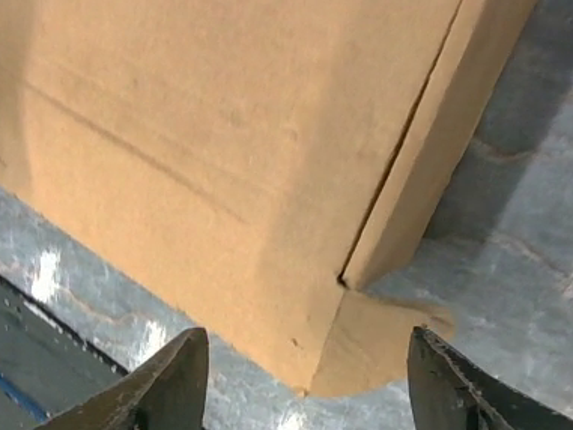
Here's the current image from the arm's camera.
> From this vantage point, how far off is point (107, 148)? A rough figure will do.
20 centimetres.
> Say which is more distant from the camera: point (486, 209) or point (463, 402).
Point (486, 209).
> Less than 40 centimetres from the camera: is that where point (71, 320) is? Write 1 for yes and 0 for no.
1
